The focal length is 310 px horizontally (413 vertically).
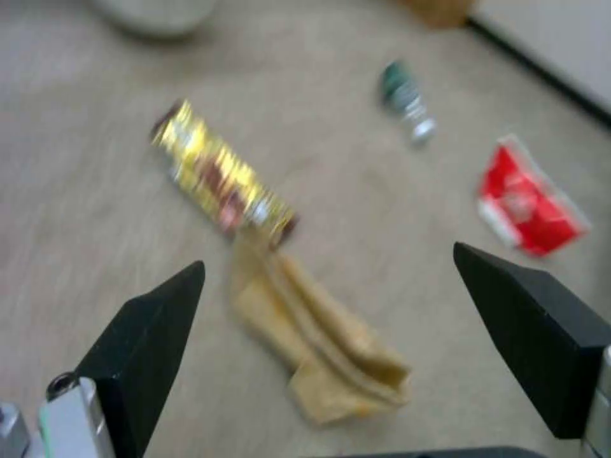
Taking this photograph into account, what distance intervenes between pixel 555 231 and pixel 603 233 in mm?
285

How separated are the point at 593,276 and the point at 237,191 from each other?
0.63 metres

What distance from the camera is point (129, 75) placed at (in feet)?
1.56

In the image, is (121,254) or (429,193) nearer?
(121,254)

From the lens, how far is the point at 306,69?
0.67 m

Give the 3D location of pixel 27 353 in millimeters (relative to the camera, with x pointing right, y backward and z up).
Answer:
(-216, -243, -75)

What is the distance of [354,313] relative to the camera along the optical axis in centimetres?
35.8

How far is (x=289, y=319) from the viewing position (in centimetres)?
29.0

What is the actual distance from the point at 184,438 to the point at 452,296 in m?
0.35

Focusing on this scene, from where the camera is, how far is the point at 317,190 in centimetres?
46.0

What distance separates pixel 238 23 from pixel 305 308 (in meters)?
0.59

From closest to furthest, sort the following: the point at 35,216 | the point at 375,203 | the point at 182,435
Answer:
the point at 182,435 → the point at 35,216 → the point at 375,203

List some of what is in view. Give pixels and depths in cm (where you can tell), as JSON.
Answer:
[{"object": "gold wrapper", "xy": [220, 174], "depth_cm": 39.4}, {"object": "small clear bottle", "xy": [407, 102]}, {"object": "red-and-white packet", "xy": [527, 207], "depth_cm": 51.7}]

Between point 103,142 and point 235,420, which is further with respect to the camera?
point 103,142

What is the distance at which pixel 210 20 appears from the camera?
66.6 centimetres

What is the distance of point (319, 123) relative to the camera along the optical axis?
564mm

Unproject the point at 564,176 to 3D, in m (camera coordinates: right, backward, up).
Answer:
(0.641, -0.769, 0.090)

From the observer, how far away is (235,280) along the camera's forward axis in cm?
30.7
